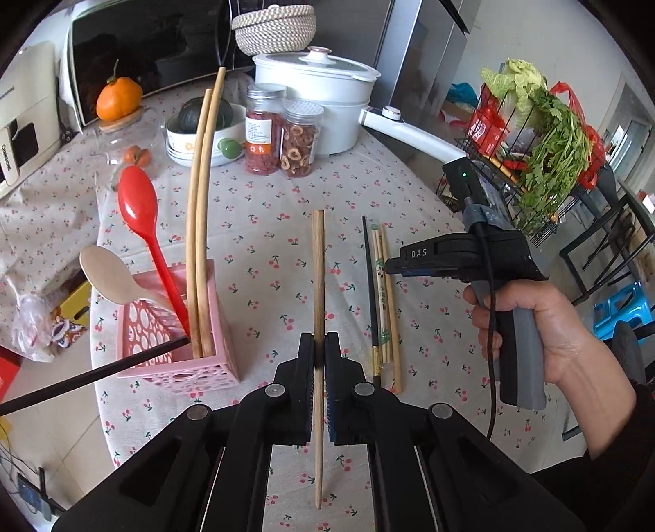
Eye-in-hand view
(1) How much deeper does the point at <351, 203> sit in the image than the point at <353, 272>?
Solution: 2.9 inches
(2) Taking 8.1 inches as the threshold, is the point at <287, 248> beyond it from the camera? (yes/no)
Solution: yes
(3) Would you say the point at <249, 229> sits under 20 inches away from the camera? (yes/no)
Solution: yes
